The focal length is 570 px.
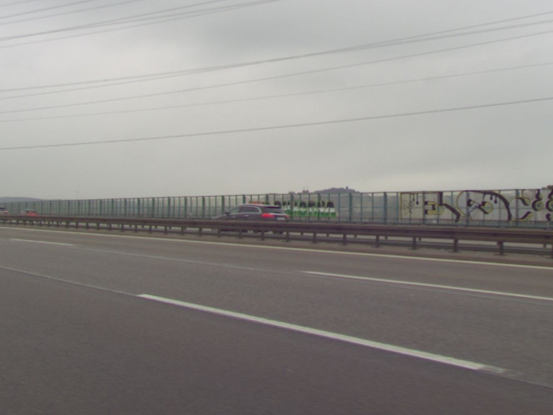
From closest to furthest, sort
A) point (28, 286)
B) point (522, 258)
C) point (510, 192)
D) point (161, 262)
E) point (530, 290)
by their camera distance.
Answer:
point (530, 290) → point (28, 286) → point (522, 258) → point (161, 262) → point (510, 192)

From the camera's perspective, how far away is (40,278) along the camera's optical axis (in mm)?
12982

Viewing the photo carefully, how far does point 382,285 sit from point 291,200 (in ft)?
128

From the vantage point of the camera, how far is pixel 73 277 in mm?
12915

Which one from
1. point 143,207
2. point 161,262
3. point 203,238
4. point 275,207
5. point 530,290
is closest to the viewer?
point 530,290

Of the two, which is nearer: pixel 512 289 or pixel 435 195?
pixel 512 289

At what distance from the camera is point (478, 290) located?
30.9 ft

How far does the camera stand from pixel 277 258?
648 inches

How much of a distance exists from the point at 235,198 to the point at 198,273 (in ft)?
140

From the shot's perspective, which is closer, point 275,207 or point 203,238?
point 203,238

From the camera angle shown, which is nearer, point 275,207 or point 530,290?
point 530,290

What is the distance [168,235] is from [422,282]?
1769 cm

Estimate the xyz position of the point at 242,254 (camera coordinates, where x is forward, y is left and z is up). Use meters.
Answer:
(18.01, 1.01, -1.41)

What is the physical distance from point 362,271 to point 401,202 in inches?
1129

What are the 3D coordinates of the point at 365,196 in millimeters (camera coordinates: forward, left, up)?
(42998, -6792, 762)

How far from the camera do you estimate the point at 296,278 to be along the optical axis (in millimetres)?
11753

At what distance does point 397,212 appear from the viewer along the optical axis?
40638 millimetres

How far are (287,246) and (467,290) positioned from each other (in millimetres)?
10495

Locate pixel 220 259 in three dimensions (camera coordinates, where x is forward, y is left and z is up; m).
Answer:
(16.30, 1.54, -1.42)

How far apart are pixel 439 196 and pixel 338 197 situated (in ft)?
30.8

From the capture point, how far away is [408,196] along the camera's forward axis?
39909mm

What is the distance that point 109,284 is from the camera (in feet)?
37.8

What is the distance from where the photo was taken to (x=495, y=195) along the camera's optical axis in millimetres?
34850
